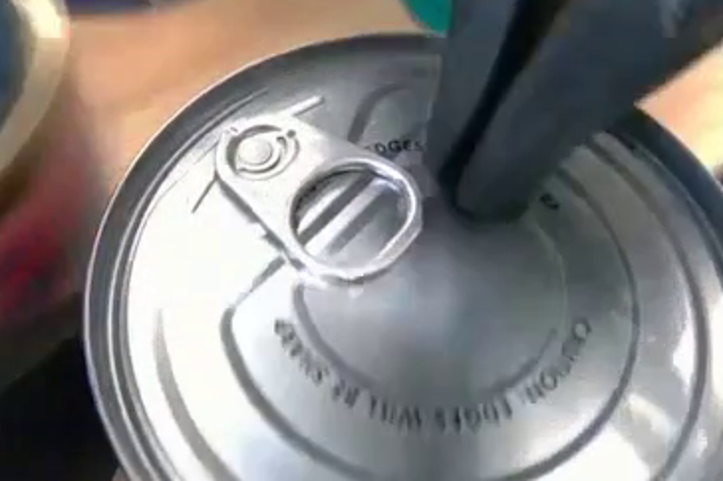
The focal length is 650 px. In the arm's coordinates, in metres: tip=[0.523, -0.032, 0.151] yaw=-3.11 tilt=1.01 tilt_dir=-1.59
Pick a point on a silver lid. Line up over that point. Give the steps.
Silver lid: pixel (437, 334)
Going straight down, the gripper lands at: (412, 290)
Offset right in the picture ~ -0.002 m
Offset up in the picture ~ -0.019 m
Picture right, in the arm's axes = (cos(yaw), sin(yaw)) = (cos(-3.11), sin(-3.11)) = (-1.000, -0.032)
Picture up, in the arm's axes = (-sin(yaw), cos(yaw)) = (0.032, -1.000)
Move = offset right * picture right + offset up * picture up = -0.002 * (-1.000, -0.032) + (-0.019) * (0.032, -1.000) = (0.001, 0.019) m
Target = tip + move = (0.523, -0.032) + (0.001, 0.019) = (0.524, -0.013) m
Distance to move = sqrt(0.001**2 + 0.019**2) = 0.019 m
Already lined up (within 0.02 m)? 0.019 < 0.02, so yes
